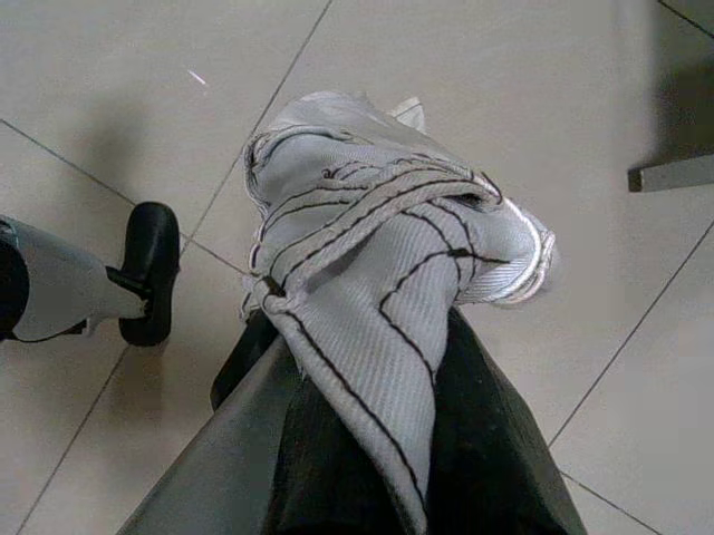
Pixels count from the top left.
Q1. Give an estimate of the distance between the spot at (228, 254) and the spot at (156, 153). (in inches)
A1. 6.3

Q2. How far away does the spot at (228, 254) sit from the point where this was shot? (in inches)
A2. 23.2

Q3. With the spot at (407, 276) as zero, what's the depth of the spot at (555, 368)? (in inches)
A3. 21.5

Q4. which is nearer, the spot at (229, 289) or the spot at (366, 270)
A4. spot at (366, 270)

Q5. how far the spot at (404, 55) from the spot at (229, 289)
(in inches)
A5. 14.9

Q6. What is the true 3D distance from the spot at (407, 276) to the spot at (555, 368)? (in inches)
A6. 24.5

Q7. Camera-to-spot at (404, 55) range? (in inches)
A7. 22.2

